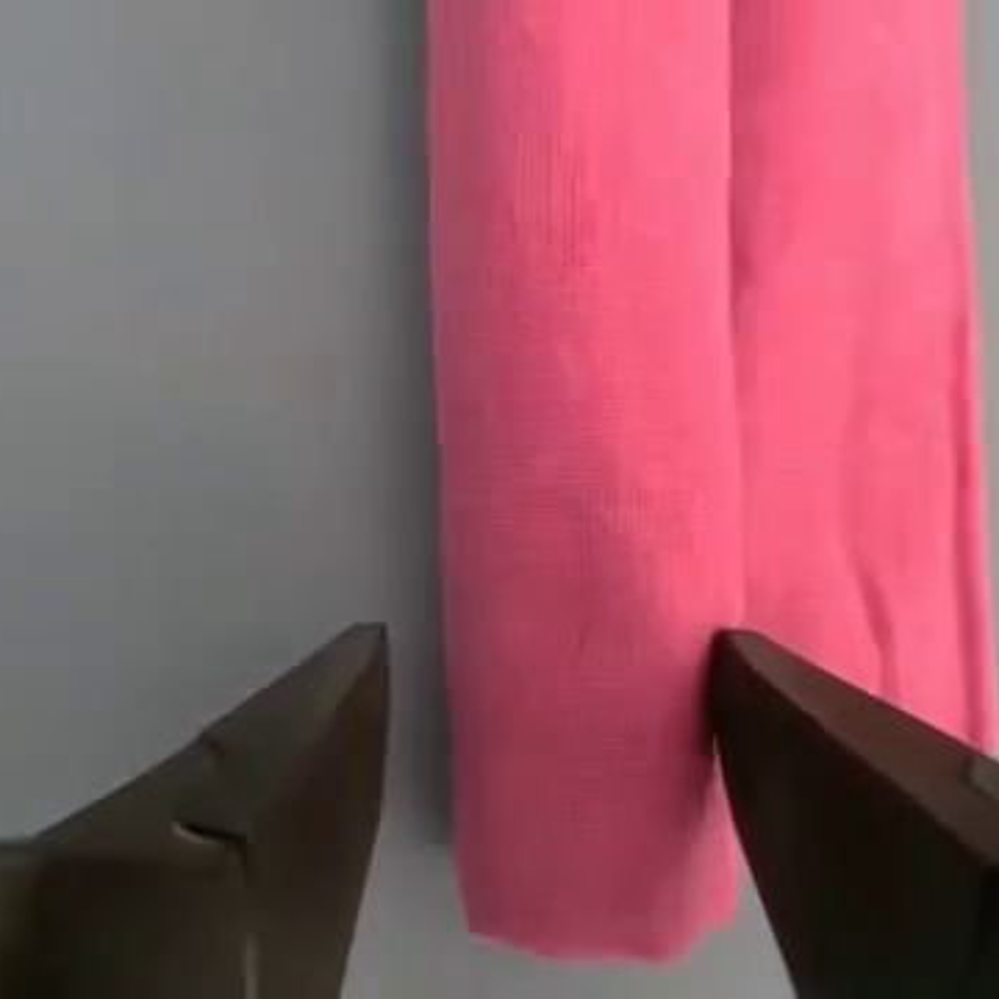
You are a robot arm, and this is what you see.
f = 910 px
With depth held fixed, what translation aligns the gripper with the cloth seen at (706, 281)?
Options: right 0.7 in, down 1.7 in | right 0.7 in, up 1.7 in
right 0.7 in, up 1.7 in
From the fingertips, how far forward (along the gripper axis) is the cloth?
0.7 in
